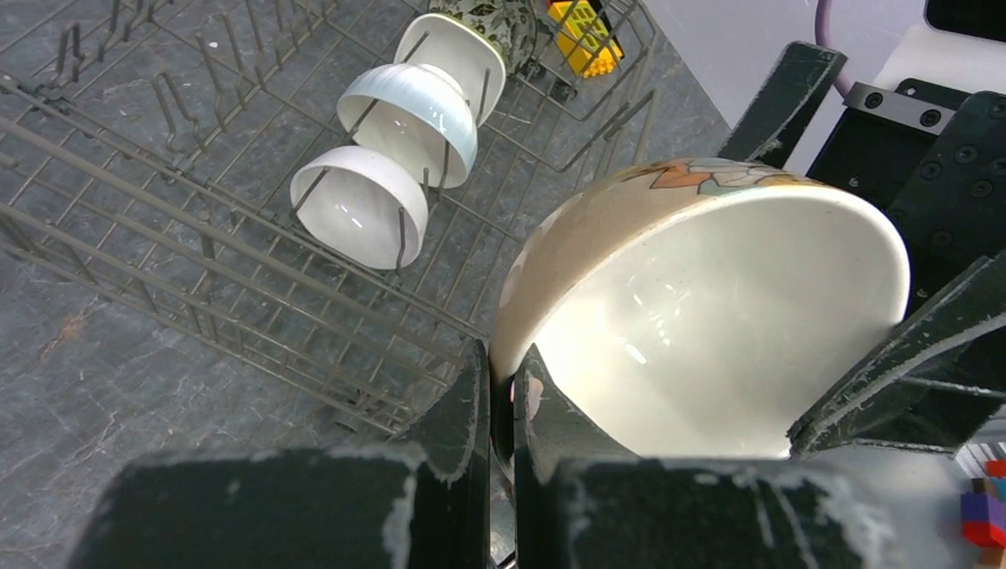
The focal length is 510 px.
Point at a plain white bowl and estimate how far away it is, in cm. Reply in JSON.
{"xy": [346, 213], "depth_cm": 44.3}
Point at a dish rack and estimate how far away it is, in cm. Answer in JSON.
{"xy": [169, 95], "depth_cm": 45.6}
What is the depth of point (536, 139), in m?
0.619
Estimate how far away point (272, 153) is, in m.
0.478
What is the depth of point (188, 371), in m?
0.390
